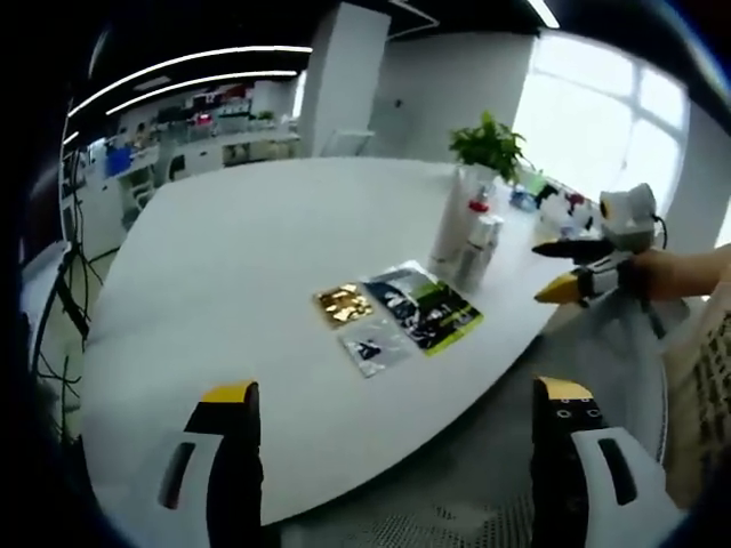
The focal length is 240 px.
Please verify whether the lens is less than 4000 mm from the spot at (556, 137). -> Yes.
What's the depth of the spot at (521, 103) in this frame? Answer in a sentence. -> The camera is 1642 mm from the spot at (521, 103).
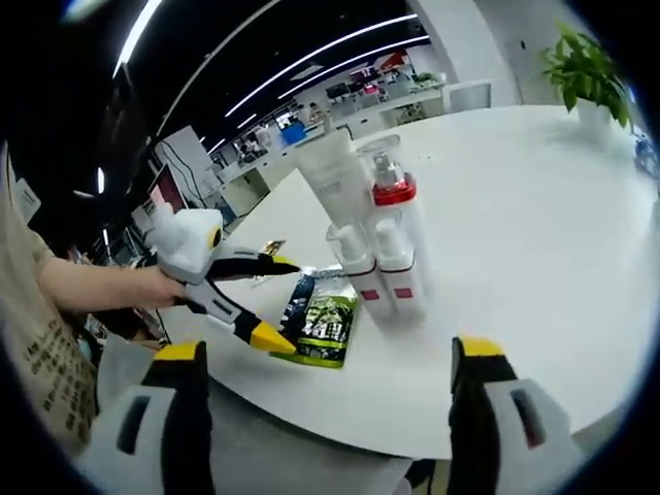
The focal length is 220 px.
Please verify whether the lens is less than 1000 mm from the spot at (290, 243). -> Yes.
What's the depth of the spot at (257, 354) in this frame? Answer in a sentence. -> The camera is 267 mm from the spot at (257, 354).
